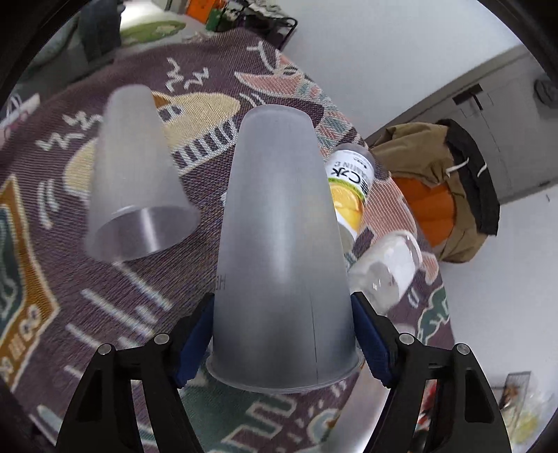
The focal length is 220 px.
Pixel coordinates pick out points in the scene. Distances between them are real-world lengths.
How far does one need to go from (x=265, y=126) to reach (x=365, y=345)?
14.5 centimetres

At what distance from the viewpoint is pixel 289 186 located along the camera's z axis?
0.372 ft

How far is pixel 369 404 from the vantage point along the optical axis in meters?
0.175

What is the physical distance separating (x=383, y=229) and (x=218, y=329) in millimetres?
265

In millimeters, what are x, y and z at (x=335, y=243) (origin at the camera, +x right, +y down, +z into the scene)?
(28, 2, 111)

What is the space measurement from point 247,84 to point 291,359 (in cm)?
32.9

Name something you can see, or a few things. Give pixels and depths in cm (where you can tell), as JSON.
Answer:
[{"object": "orange label", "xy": [351, 185], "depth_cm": 20.7}, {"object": "clear bottle", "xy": [387, 268]}, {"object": "frosted plastic cup", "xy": [283, 244], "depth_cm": 9.8}]

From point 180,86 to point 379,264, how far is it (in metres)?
0.330

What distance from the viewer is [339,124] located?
0.883 feet

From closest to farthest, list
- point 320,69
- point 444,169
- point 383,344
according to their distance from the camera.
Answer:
point 383,344
point 444,169
point 320,69

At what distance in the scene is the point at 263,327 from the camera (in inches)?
3.29

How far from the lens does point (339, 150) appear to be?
24.2 centimetres

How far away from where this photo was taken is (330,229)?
11.3cm

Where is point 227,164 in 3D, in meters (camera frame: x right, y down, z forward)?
(-0.059, -0.081, 0.217)

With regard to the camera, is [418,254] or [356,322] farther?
[418,254]

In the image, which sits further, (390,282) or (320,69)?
(320,69)

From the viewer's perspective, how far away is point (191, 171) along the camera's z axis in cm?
19.7

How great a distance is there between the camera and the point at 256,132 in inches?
5.27
